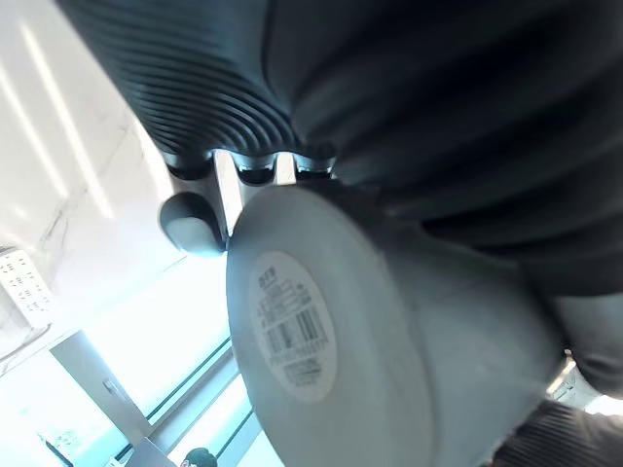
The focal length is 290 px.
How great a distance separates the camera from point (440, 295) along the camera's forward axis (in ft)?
0.198

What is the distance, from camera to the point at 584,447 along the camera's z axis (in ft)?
0.239

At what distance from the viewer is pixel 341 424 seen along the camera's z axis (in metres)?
0.081

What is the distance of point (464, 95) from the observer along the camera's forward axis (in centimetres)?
4.8

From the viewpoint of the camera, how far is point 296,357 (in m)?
0.094

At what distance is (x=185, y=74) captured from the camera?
2.47 inches

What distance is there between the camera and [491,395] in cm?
6.3

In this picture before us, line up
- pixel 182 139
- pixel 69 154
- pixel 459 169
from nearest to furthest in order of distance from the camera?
1. pixel 459 169
2. pixel 182 139
3. pixel 69 154

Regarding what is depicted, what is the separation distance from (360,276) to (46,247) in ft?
2.619

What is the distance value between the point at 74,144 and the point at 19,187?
0.405 ft

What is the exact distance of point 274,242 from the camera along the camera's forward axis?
3.63 inches

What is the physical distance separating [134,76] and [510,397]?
11.0cm

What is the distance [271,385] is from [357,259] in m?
0.069

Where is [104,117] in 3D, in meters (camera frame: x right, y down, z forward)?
(-0.424, -0.249, 0.593)

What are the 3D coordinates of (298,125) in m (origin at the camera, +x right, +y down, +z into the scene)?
(-0.004, -0.027, 0.069)

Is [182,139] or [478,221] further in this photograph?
[182,139]

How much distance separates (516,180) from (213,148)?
0.265 feet

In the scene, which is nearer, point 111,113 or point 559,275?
point 559,275

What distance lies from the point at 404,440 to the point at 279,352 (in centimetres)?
4.9

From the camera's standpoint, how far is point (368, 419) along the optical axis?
0.072m

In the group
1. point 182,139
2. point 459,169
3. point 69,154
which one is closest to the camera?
point 459,169

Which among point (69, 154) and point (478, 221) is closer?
point (478, 221)

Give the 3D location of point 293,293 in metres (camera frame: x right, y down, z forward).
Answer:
(-0.007, 0.016, 0.092)
